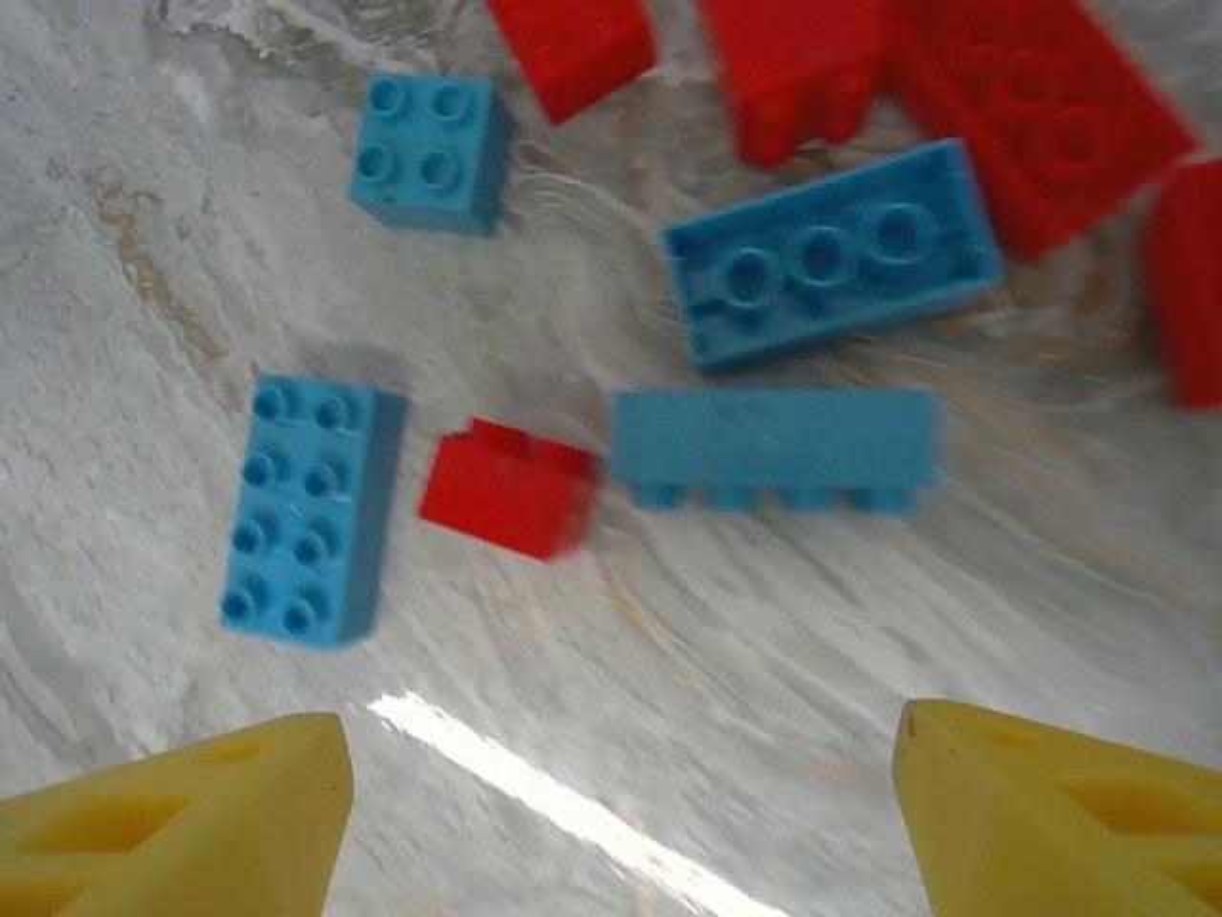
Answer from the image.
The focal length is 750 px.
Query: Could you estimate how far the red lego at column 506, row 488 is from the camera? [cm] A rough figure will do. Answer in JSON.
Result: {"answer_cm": 16}
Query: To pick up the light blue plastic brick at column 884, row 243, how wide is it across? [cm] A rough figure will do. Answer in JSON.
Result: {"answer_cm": 3}
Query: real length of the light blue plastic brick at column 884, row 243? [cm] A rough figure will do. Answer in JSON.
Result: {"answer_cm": 6}
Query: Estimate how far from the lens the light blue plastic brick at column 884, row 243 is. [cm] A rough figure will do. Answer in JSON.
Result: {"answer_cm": 16}
